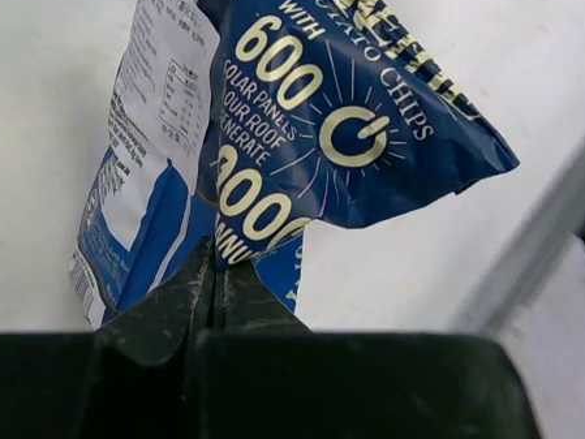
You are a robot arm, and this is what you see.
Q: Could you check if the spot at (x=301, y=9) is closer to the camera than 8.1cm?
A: No
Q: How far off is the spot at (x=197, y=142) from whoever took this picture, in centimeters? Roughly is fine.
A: 14cm
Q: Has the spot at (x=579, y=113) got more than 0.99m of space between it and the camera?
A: No
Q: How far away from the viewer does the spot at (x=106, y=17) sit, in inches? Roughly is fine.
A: 10in
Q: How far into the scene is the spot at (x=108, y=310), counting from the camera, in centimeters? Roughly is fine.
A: 19cm
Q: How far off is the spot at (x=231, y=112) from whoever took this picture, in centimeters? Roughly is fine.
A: 12cm
